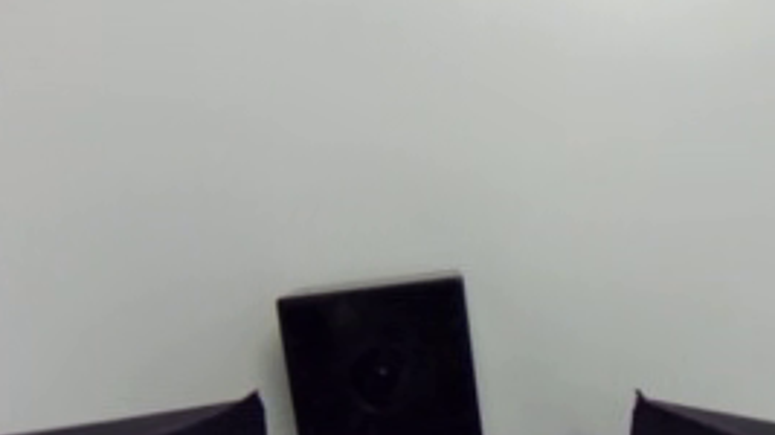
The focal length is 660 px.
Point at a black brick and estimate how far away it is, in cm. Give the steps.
Pixel: (381, 375)
Edges: (290, 389), (471, 366)
Apparent span = √((471 − 290)² + (389 − 366)²) = 182 px
Real span ≈ 3.2 cm
Distance from the camera = focal length × real span / apparent span = 660 × 3.2 / 182 = 11.6 cm
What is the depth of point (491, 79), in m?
0.128
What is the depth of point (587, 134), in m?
0.129
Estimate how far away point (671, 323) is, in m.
0.130
